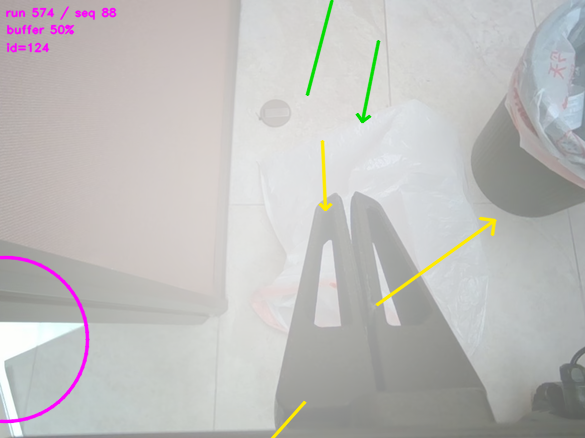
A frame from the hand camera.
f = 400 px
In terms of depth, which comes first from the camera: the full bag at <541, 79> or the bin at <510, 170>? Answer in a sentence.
Between the full bag at <541, 79> and the bin at <510, 170>, the one more in the foreground is the full bag.

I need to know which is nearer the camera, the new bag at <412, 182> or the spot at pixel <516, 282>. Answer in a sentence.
Of the new bag at <412, 182> and the spot at pixel <516, 282>, the one in front from the camera's view is the new bag at <412, 182>.

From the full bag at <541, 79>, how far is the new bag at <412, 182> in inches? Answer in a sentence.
The segment joining the full bag at <541, 79> and the new bag at <412, 182> has a length of 7.7 inches.

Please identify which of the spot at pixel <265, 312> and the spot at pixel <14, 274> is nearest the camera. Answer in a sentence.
From the camera's viewpoint, the closer of the spot at pixel <265, 312> and the spot at pixel <14, 274> is the spot at pixel <14, 274>.

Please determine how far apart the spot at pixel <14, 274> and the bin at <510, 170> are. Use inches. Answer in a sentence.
The Euclidean distance from the spot at pixel <14, 274> to the bin at <510, 170> measures 24.2 inches.

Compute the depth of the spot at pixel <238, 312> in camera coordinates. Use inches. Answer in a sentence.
Seen from the camera, the spot at pixel <238, 312> lies at a depth of 26.2 inches.

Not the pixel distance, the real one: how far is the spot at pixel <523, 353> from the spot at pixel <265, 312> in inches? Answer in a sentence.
The real-world distance between the spot at pixel <523, 353> and the spot at pixel <265, 312> is approximately 16.8 inches.

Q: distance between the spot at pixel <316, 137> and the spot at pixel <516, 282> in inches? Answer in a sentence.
In the real scene, the spot at pixel <316, 137> and the spot at pixel <516, 282> are separated by 16.6 inches, point to point.

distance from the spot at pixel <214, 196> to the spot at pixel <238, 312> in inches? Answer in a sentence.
In the real scene, the spot at pixel <214, 196> and the spot at pixel <238, 312> are separated by 7.7 inches, point to point.

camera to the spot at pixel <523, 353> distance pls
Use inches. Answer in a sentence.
In this image, the depth of the spot at pixel <523, 353> is roughly 24.8 inches.

